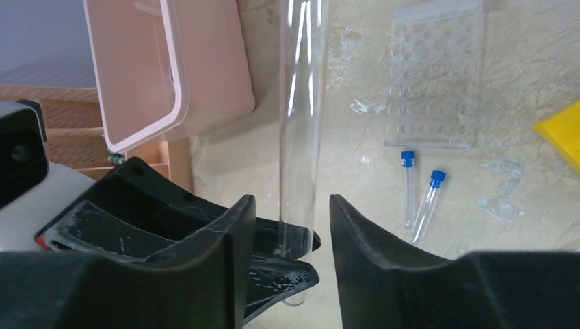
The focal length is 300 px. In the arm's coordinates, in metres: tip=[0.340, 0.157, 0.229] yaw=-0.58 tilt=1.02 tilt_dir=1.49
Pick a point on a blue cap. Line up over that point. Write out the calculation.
Blue cap: at (438, 175)
Going straight down, the gripper lands at: (302, 197)
Gap right in the image ≈ 0.022 m
Gap up in the image ≈ 0.003 m
Image right, in the arm's axes = (cos(yaw), sin(yaw)) = (cos(-0.58), sin(-0.58)) = (0.836, -0.548)
Image up, in the arm's axes = (-sin(yaw), cos(yaw)) = (0.548, 0.836)
Move = gap right × image right + gap up × image up = 0.022 × (0.836, -0.548) + 0.003 × (0.548, 0.836) = (0.020, -0.010) m
Target = tip + move = (0.340, 0.157) + (0.020, -0.010) = (0.360, 0.147) m
Distance to move = √(0.020² + (-0.010)²) = 0.022 m
Lined up to begin with (within 0.02 m)? 0.022 ≥ 0.02, so no
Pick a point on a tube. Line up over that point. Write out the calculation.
Tube: at (303, 13)
Going straight down, the gripper lands at: (302, 197)
Gap right in the image ≈ 0.012 m
Gap up in the image ≈ 0.086 m
Image right, in the arm's axes = (cos(yaw), sin(yaw)) = (cos(-0.58), sin(-0.58)) = (0.836, -0.548)
Image up, in the arm's axes = (-sin(yaw), cos(yaw)) = (0.548, 0.836)
Move = gap right × image right + gap up × image up = 0.012 × (0.836, -0.548) + 0.086 × (0.548, 0.836) = (0.057, 0.065) m
Target = tip + move = (0.340, 0.157) + (0.057, 0.065) = (0.397, 0.222) m
Distance to move = √(0.057² + 0.065²) = 0.086 m
Lined up to begin with (within 0.02 m)? 0.086 ≥ 0.02, so no
